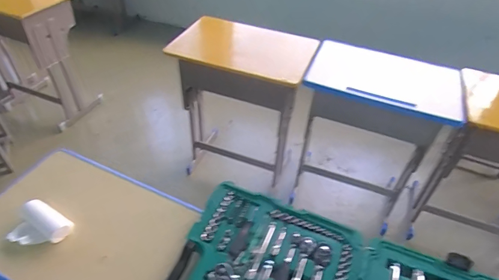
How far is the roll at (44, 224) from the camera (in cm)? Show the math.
Edge pixels: (8, 233), (70, 233)
Real size ≈ 14.8 cm
Apparent size = 70 - 8 = 62 px
Focal length ≈ 350 px
Distance = focal length × real size / apparent size = 350 × 14.8 / 62 = 83.5 cm
